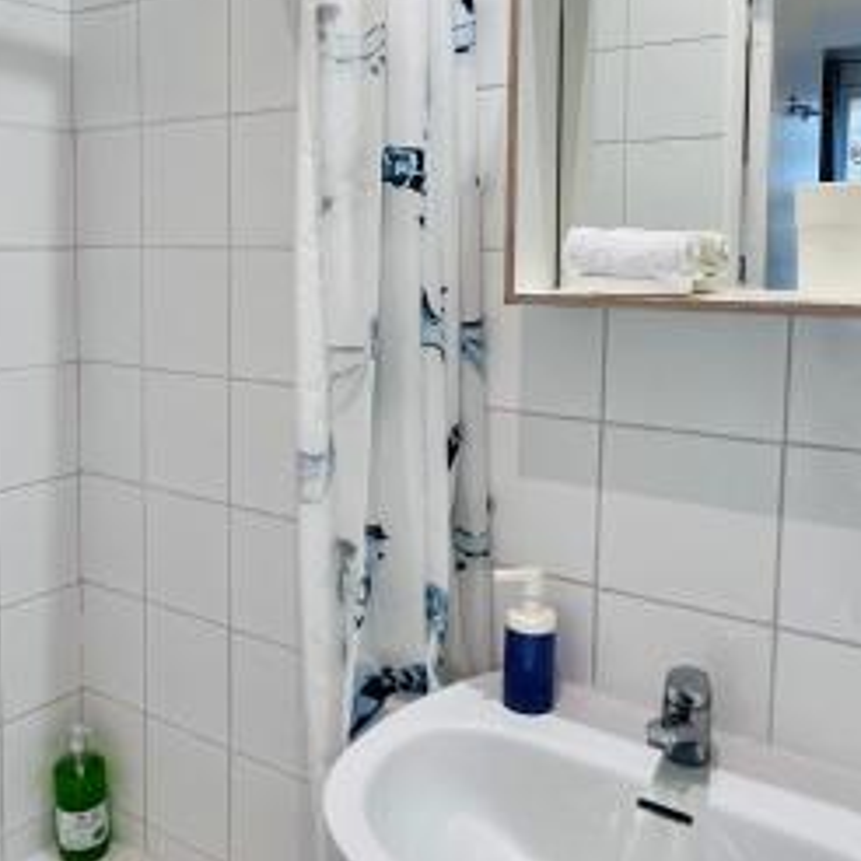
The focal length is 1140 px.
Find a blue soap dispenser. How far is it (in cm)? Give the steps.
Pixel: (530, 645)
Edges: (526, 568), (530, 712)
Size in pixels = √((530 − 526)² + (712 − 568)²) = 144 px
Physical size ≈ 14.7 cm
Distance = focal length × physical size / size in pixels = 1140 × 14.7 / 144 = 116.4 cm
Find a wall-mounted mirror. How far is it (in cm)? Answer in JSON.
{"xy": [733, 43], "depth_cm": 109.4}
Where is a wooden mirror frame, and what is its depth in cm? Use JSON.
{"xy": [547, 47], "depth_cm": 117.5}
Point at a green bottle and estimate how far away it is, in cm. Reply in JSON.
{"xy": [82, 803], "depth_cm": 166.0}
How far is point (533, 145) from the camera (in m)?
1.155
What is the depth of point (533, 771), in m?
1.131
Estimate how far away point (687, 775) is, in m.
1.079
